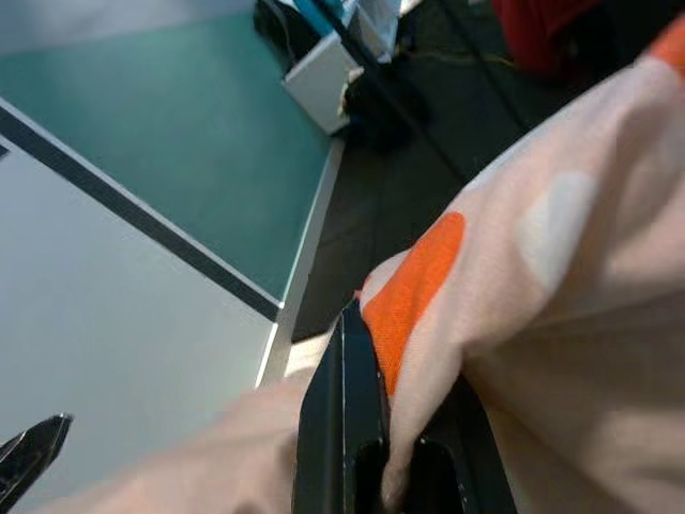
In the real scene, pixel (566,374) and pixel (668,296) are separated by twenty-four millimetres, point to point.
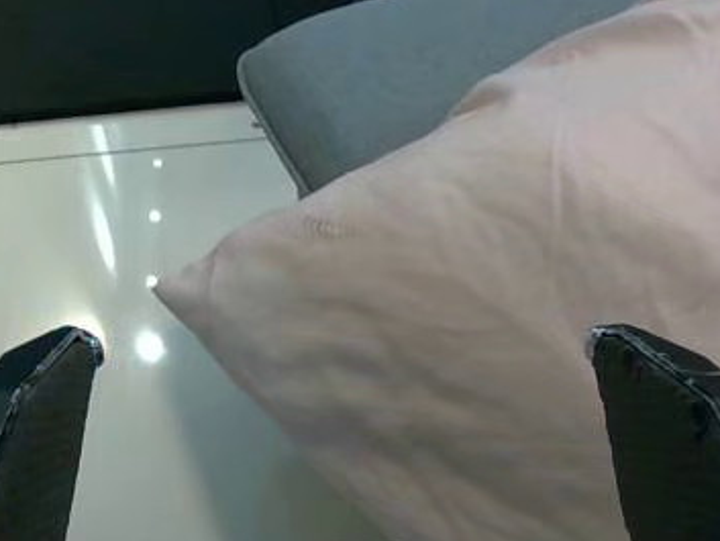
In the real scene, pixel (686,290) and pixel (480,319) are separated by seventy-three millimetres, point to point.
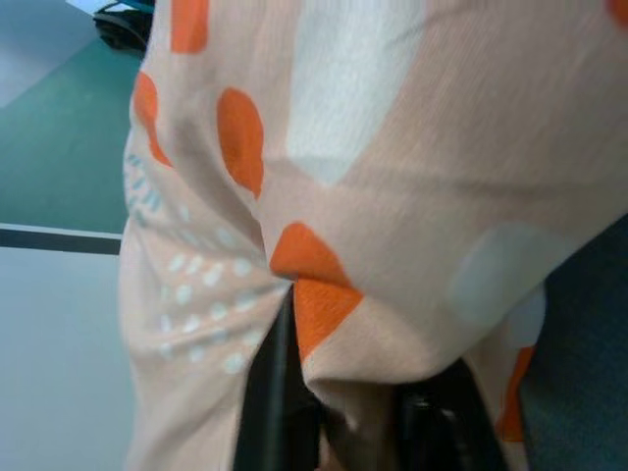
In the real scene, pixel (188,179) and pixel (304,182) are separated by seventy-five millimetres, point to point.
